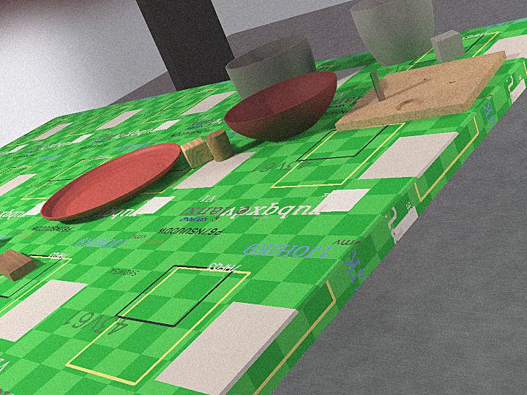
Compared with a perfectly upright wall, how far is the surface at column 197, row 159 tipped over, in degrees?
0°
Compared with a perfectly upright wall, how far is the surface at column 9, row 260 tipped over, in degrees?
90°
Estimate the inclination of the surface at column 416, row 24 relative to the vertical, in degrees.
9°
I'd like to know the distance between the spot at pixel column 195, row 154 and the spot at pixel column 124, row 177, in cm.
13 cm
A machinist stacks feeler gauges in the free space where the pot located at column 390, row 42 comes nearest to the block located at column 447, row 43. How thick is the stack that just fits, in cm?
4 cm
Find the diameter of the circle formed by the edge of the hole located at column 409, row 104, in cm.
3 cm
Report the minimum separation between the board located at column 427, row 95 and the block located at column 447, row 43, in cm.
3 cm
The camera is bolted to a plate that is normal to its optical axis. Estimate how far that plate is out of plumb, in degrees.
21°
